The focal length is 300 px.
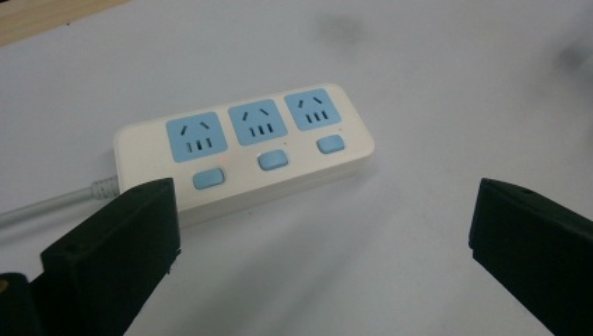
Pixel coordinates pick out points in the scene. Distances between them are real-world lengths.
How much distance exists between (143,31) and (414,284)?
0.31 m

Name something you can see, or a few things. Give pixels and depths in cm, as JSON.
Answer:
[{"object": "strip", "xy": [245, 150], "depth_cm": 19.8}]

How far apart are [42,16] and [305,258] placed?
1.047 feet

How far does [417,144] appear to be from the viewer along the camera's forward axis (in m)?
0.26

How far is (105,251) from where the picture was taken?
0.06m

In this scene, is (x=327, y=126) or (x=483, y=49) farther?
(x=483, y=49)

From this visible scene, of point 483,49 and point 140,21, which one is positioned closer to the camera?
point 140,21

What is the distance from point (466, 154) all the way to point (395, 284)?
0.13 meters

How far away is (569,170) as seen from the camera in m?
0.27

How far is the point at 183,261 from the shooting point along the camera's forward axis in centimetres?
19.1

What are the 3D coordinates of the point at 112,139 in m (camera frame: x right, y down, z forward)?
(-0.137, -0.022, 0.225)

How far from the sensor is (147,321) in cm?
17.3

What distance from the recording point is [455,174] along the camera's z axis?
24.9 cm

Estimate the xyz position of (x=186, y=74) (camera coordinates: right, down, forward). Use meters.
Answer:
(-0.096, -0.081, 0.263)

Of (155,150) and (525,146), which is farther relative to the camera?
(525,146)

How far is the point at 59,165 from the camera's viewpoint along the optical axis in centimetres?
21.0

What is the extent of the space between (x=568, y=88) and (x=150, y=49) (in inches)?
16.65

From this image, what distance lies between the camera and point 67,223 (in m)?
0.19
